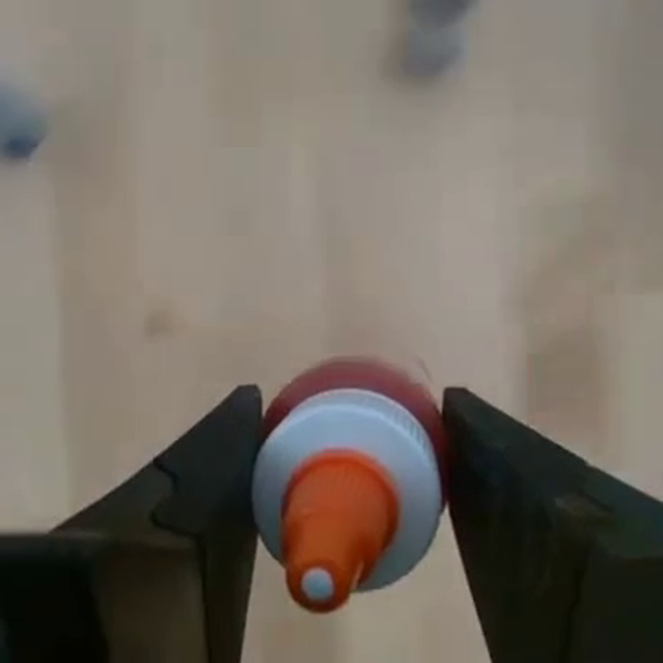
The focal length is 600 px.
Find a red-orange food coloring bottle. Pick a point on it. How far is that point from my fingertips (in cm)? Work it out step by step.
Where the fingertips would meet: pixel (345, 433), depth ≈ 10.9 cm
Red-orange food coloring bottle: pixel (345, 483), depth ≈ 7.7 cm
Forward = object depth - fingertip depth = 7.7 - 10.9 = -3.2 cm
Right of the fingertips ≈ -0.3 cm
Down from the fingertips ≈ 0.1 cm
Total distance = √(forward² + right² + down²) = √((-3.2)² + (-0.3)² + 0.1²) = 3.2 cm
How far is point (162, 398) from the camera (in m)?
0.311
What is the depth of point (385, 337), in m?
0.299
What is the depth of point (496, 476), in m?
0.078
